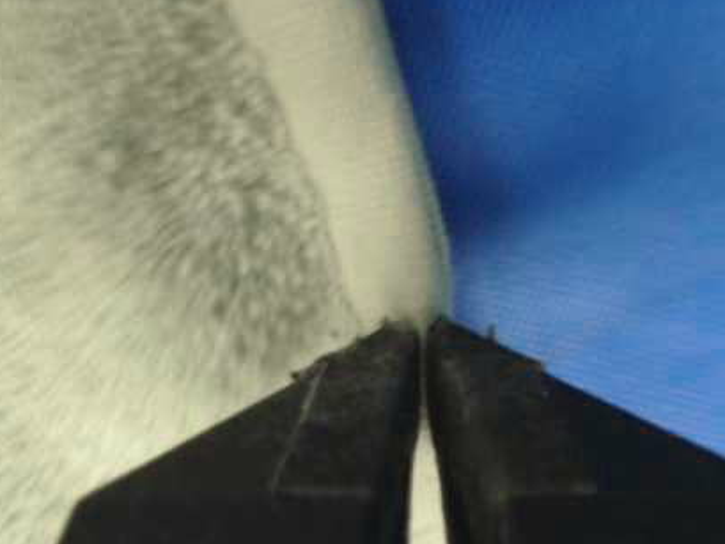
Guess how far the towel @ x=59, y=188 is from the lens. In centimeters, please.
~16.6 centimeters.

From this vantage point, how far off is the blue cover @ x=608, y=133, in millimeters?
~162 millimeters.

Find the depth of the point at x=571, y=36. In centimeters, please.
~15.9 centimeters.

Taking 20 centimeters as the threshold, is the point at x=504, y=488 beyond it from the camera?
Nope.

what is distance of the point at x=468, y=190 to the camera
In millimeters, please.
~165 millimeters.

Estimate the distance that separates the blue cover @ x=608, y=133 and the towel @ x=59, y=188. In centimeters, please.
~7.8 centimeters.

